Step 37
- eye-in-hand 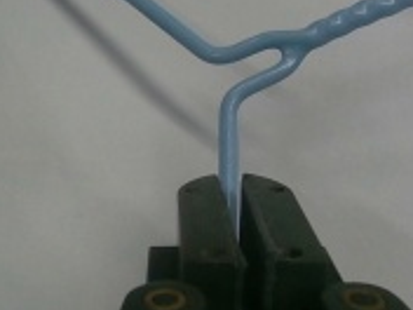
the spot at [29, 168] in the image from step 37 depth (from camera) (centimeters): 14.5
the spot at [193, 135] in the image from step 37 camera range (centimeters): 15.0
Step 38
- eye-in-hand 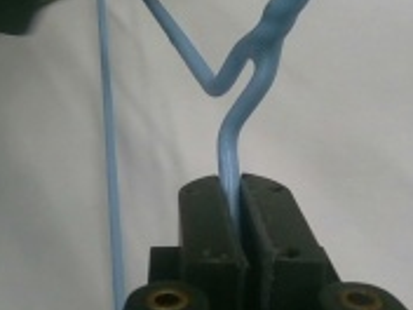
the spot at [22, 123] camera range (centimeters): 28.2
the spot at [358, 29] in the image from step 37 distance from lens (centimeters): 16.6
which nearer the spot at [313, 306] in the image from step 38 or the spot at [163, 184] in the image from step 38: spot at [313, 306] in the image from step 38
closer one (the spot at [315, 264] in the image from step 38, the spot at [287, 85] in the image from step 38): spot at [315, 264] in the image from step 38
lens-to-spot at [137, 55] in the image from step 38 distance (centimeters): 29.3
